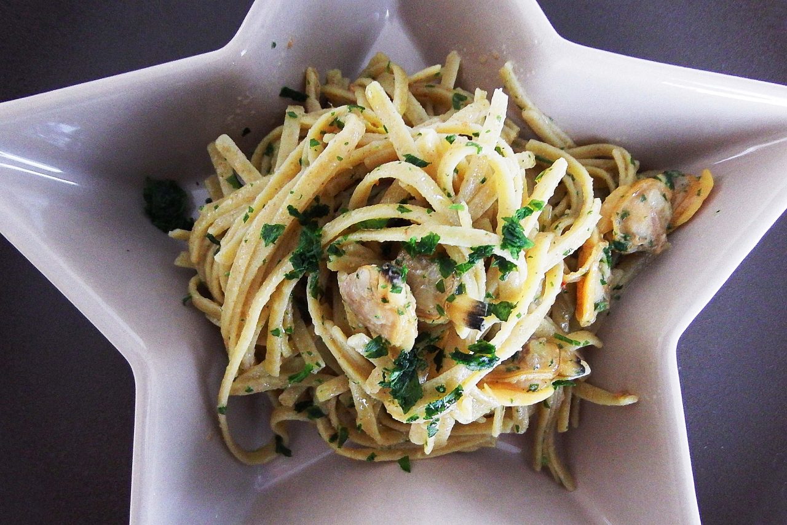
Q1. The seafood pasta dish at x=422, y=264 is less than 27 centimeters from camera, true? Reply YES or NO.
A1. YES

